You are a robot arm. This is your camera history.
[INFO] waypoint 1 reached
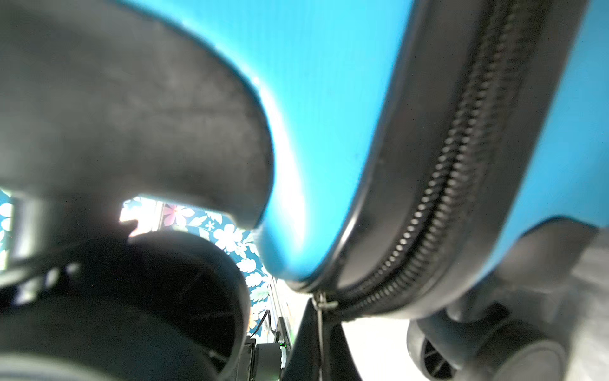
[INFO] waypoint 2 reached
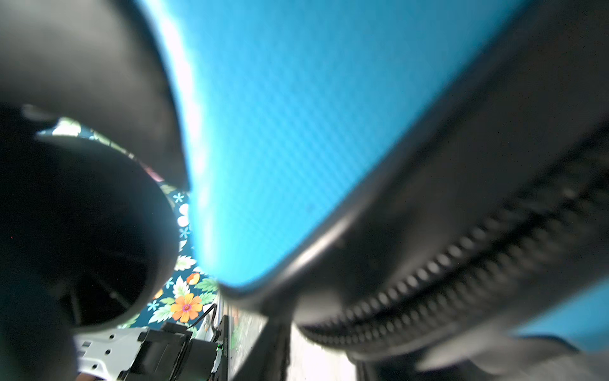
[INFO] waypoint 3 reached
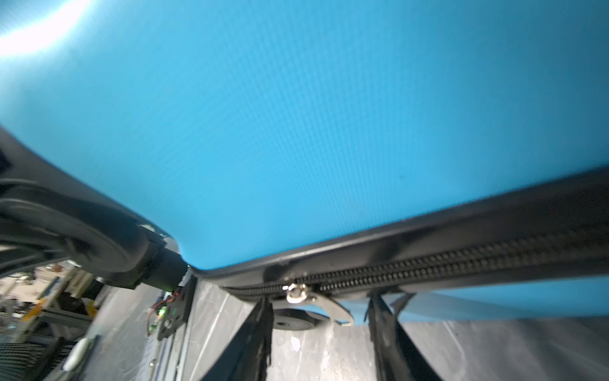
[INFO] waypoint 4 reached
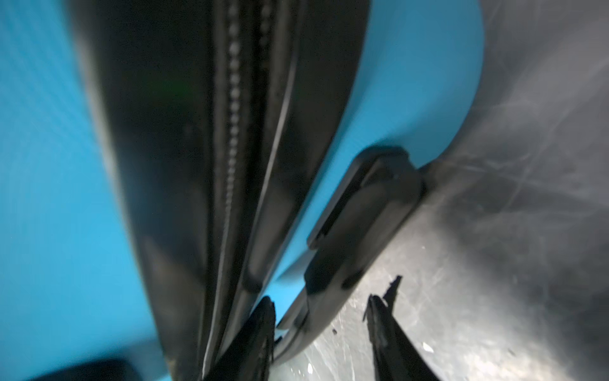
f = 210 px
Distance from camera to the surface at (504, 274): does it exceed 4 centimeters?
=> Yes.
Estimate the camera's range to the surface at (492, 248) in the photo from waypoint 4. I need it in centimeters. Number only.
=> 9.2
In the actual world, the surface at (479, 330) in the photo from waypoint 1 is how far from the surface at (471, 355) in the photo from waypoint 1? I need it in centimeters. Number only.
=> 1.0
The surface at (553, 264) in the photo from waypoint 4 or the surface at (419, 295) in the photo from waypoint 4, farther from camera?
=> surface at (419, 295) in the photo from waypoint 4
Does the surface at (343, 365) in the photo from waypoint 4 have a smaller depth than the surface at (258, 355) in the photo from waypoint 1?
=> Yes.
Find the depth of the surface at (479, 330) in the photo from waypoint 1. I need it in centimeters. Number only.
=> 8.9
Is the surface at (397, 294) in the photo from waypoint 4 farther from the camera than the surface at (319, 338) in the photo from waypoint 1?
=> Yes.
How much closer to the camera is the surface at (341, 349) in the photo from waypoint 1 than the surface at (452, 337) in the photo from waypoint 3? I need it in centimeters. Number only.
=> 7.5
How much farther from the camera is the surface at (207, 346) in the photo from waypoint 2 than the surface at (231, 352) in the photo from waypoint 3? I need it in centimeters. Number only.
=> 37.3
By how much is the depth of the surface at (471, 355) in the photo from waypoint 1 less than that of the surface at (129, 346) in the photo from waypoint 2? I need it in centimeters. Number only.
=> 26.4
